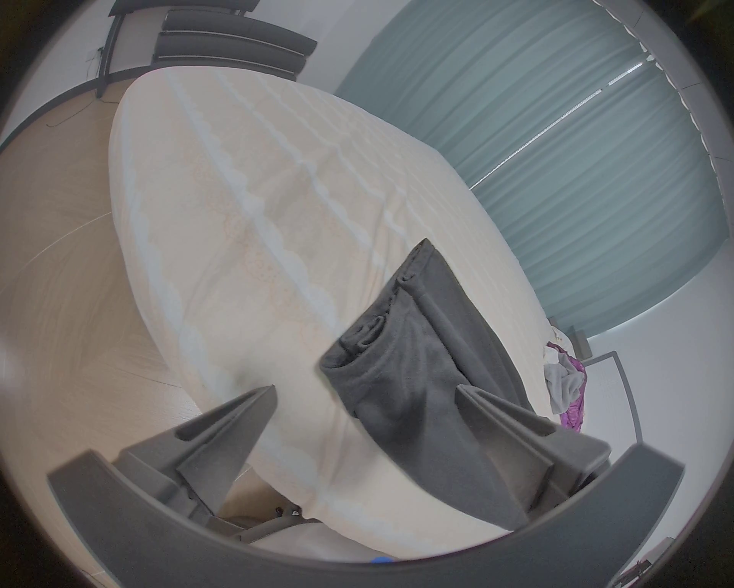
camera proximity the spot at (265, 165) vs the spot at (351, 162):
the spot at (265, 165)
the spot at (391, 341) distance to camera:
119 millimeters
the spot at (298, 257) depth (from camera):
130 millimeters
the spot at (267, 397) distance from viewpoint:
83 millimeters
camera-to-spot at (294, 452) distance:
83 millimeters
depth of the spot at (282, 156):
160 millimeters
